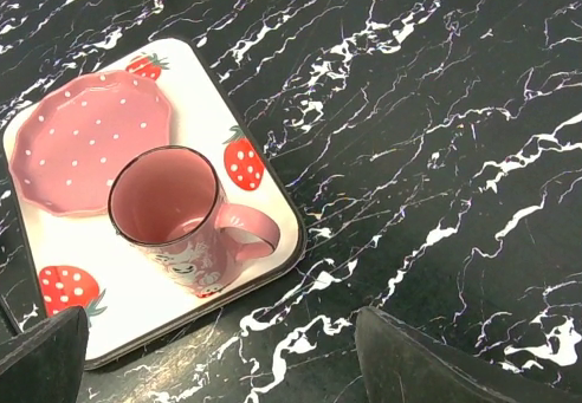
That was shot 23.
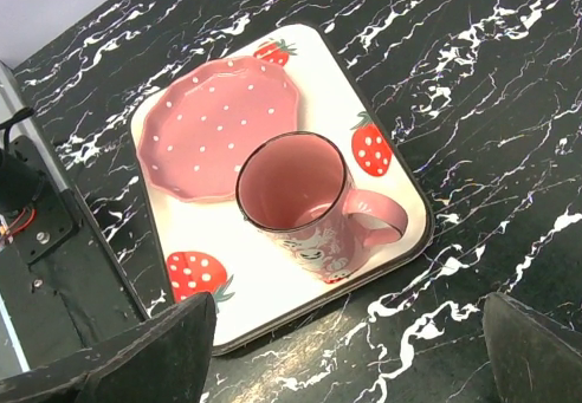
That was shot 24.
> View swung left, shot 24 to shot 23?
no
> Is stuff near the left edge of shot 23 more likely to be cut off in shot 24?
no
